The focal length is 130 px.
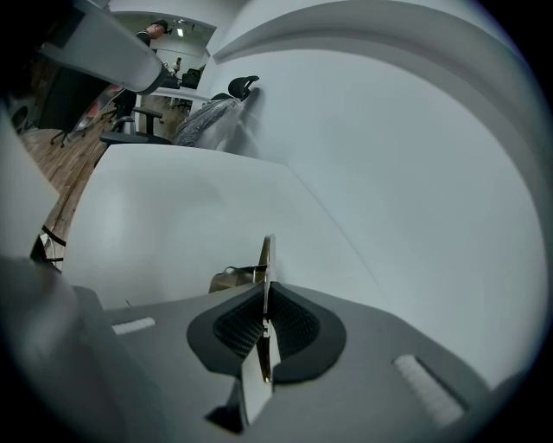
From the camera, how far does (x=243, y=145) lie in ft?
2.77

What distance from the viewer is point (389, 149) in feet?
0.89

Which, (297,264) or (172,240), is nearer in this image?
(172,240)

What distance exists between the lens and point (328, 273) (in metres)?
0.27

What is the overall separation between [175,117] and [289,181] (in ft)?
11.82

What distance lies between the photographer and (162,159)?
23.1cm

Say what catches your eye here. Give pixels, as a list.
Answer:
- strip [267,253]

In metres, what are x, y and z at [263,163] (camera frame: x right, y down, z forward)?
(-0.044, -0.202, 0.457)

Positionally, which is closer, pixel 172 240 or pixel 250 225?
pixel 172 240

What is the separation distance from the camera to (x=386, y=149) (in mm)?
278

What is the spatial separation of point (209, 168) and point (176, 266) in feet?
0.80

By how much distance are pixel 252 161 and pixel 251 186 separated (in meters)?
0.15

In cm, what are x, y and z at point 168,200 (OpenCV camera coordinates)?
(-18.8, -3.3, 19.0)

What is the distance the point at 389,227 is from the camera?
0.995 feet

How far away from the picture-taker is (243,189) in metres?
0.31

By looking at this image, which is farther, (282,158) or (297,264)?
(282,158)

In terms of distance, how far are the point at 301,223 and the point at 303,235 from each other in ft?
0.13

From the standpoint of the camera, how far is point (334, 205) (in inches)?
16.84
